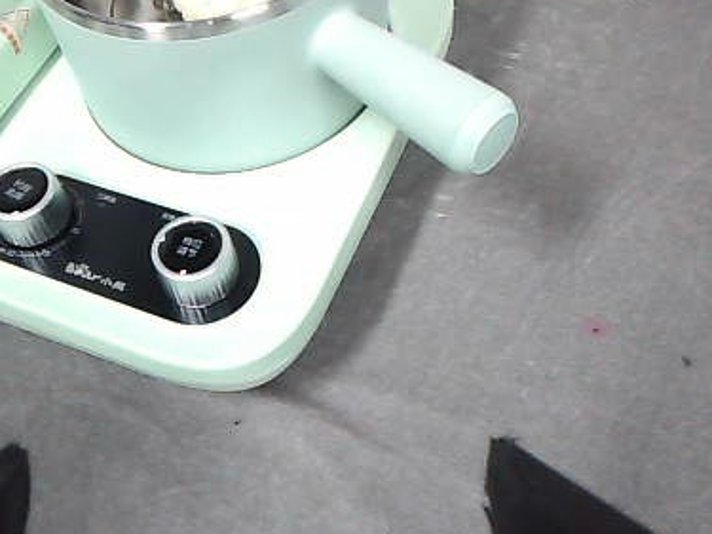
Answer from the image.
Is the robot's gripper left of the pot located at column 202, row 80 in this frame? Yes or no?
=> No.
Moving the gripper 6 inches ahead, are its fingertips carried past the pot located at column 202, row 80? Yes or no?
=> No.
